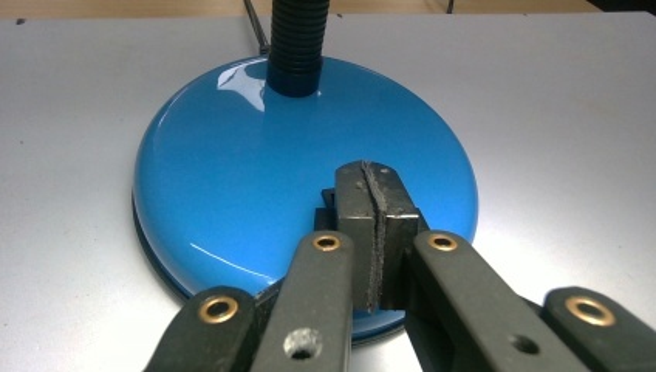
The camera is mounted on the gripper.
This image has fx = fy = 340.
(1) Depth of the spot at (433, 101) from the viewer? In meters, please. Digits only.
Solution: 0.212
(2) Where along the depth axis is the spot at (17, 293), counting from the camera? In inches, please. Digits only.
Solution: 4.2
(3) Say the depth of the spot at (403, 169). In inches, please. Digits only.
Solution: 5.2
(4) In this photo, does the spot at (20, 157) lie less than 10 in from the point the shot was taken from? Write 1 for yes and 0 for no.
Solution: 1
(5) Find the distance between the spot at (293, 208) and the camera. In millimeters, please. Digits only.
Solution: 114
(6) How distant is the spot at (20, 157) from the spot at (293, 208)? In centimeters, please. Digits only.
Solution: 11.9
